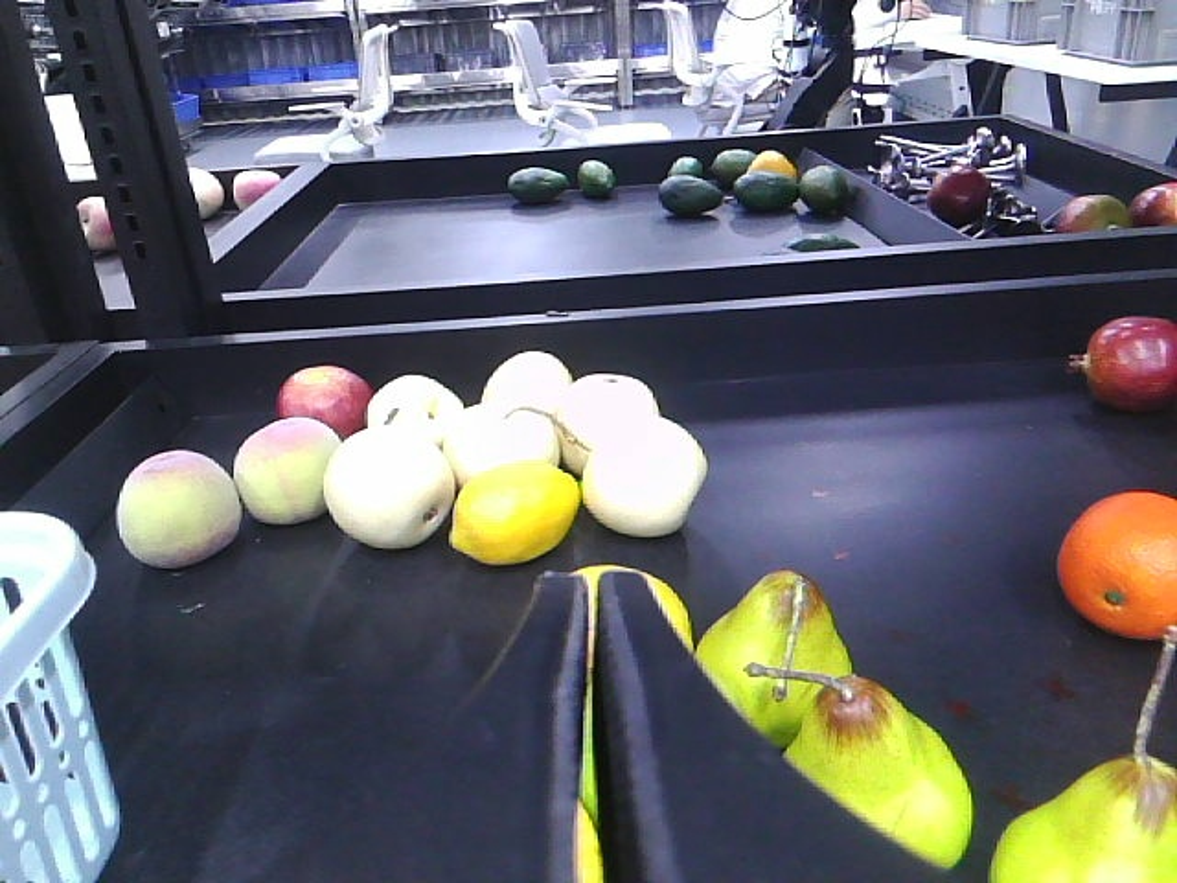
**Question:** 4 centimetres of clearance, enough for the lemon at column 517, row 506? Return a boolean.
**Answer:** False

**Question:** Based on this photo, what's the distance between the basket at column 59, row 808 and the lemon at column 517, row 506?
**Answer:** They're about 29.0 centimetres apart.

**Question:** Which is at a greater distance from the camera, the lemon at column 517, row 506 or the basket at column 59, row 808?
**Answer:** My answer is the lemon.

